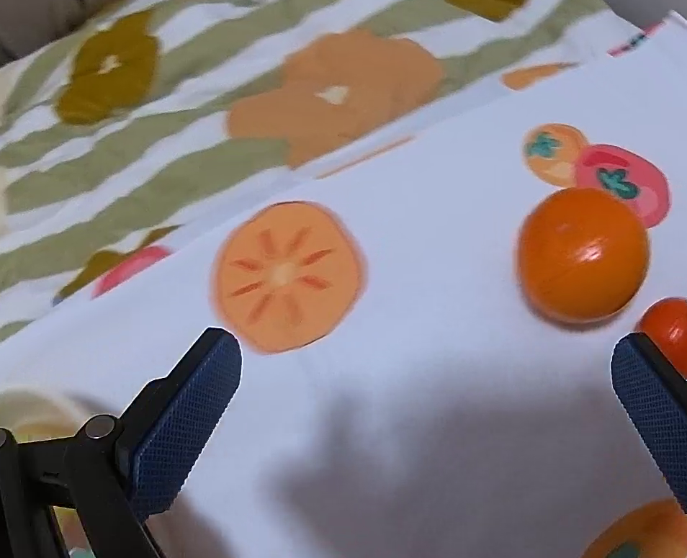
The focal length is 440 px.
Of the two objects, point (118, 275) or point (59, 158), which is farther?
point (59, 158)

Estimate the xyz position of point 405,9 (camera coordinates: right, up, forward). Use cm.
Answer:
(7.7, 38.9, 55.3)

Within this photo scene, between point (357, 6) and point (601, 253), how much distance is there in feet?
1.914

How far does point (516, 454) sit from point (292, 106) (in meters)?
0.487

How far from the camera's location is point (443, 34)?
533 millimetres

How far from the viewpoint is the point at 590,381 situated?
0.573 ft

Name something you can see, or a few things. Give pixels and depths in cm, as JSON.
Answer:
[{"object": "small fruit", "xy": [677, 332], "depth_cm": 14.3}, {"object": "large orange fruit", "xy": [583, 254], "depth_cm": 15.5}]

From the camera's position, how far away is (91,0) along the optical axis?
0.788 metres

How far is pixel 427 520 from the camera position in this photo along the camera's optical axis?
16.6 centimetres

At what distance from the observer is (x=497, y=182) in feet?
0.753

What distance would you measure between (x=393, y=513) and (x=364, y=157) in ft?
0.639

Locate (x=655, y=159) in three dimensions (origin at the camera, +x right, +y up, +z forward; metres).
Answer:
(0.187, 0.068, 0.212)

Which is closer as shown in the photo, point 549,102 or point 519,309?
point 519,309

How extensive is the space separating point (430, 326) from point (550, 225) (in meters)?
0.072

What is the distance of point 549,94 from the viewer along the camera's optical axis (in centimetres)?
25.0

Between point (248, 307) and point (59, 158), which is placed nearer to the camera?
point (248, 307)

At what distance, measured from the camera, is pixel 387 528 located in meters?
0.168

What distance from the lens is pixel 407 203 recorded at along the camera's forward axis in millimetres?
236
